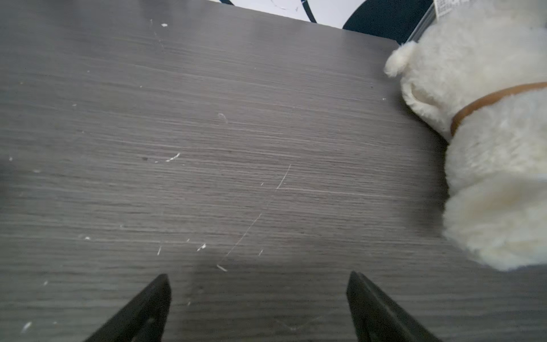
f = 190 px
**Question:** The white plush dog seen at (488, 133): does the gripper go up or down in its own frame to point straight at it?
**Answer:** Up.

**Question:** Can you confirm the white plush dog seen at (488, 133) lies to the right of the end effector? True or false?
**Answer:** True.

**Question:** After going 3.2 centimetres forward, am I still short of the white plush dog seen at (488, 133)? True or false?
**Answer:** True.

